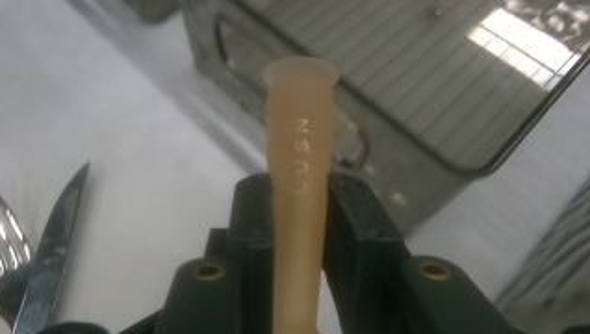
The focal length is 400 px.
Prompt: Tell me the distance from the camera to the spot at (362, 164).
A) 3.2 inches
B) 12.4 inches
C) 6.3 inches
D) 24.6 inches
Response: C) 6.3 inches

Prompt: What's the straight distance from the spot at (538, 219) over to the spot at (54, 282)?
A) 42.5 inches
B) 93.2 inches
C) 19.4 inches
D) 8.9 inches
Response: D) 8.9 inches

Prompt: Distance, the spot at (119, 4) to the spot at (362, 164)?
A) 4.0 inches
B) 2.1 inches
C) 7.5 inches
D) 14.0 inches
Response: C) 7.5 inches

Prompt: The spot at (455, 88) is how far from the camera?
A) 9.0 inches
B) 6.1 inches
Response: A) 9.0 inches

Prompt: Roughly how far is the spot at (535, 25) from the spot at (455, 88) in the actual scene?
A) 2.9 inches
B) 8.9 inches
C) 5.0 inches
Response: A) 2.9 inches

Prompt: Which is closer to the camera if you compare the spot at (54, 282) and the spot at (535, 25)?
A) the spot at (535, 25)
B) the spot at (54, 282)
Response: B) the spot at (54, 282)

